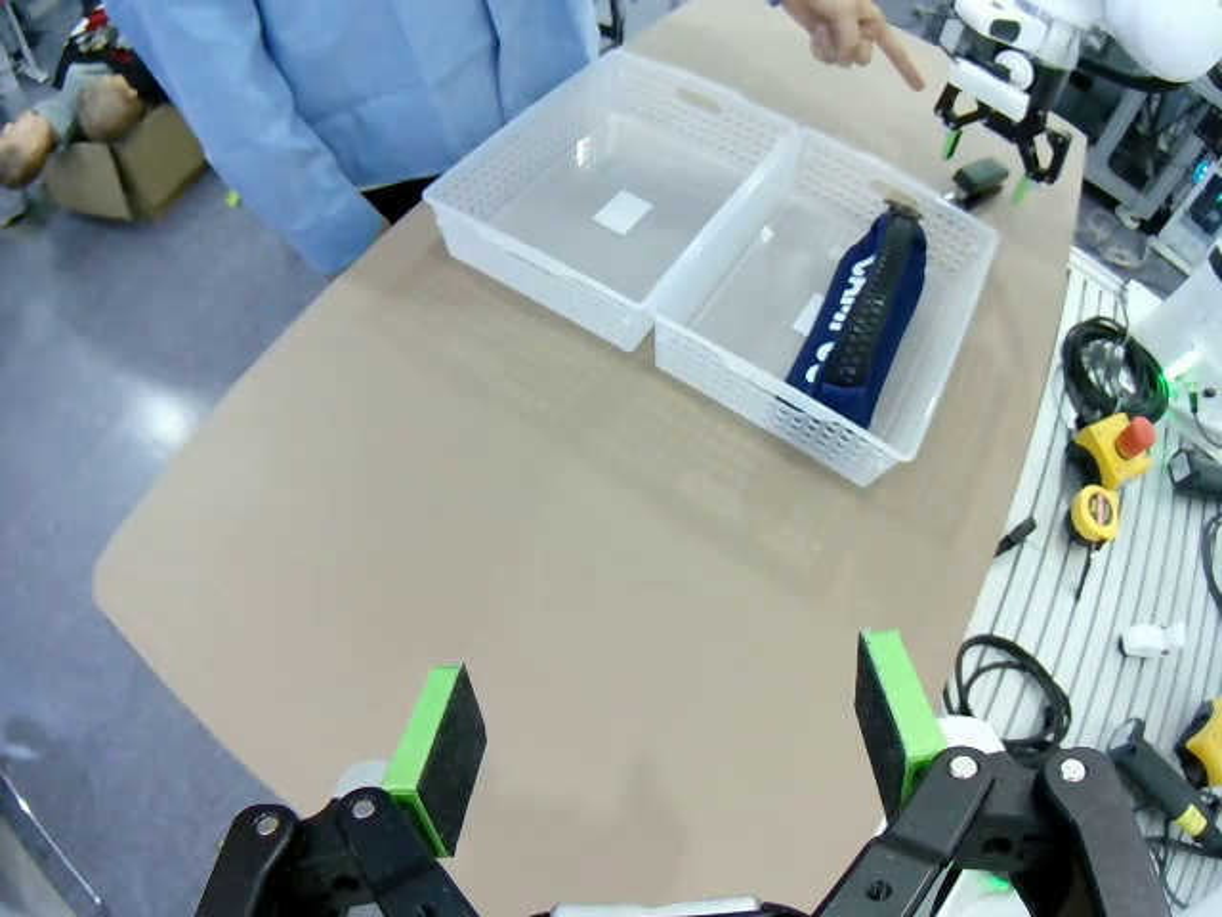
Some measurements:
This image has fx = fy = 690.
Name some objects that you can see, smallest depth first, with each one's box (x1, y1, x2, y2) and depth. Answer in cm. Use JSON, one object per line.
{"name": "navy blue pencil case", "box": [787, 203, 926, 428], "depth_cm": 46.6}
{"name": "white plastic basket", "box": [655, 130, 997, 485], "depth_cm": 56.5}
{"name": "white plastic basket", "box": [424, 52, 796, 350], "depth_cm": 62.0}
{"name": "yellow tape measure", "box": [1069, 485, 1119, 548], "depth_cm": 63.1}
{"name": "cardboard box", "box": [42, 105, 206, 222], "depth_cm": 163.5}

